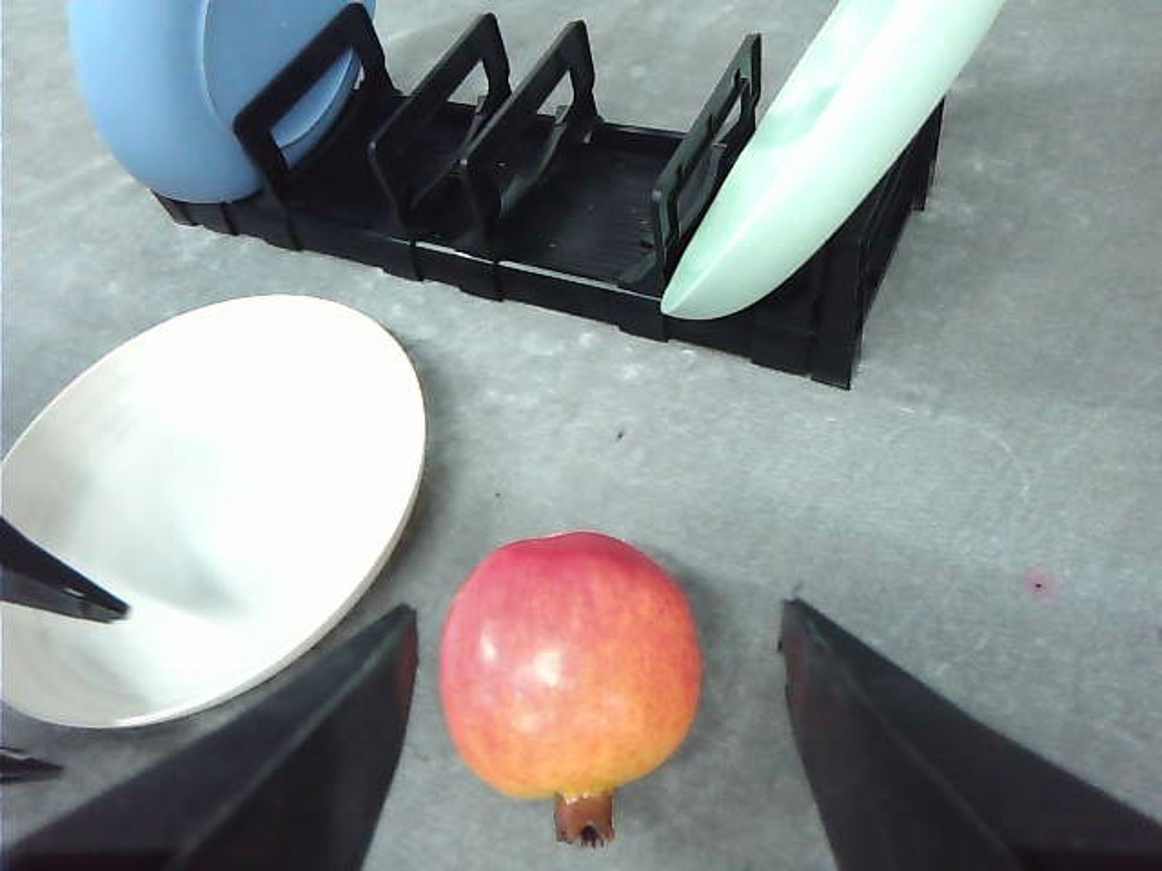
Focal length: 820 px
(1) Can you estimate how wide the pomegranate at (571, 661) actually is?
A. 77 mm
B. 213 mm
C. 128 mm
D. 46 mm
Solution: A. 77 mm
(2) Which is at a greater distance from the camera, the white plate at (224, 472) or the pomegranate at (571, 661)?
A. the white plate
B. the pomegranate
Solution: A. the white plate
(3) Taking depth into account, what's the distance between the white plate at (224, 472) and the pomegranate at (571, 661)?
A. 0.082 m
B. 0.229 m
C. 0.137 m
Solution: B. 0.229 m
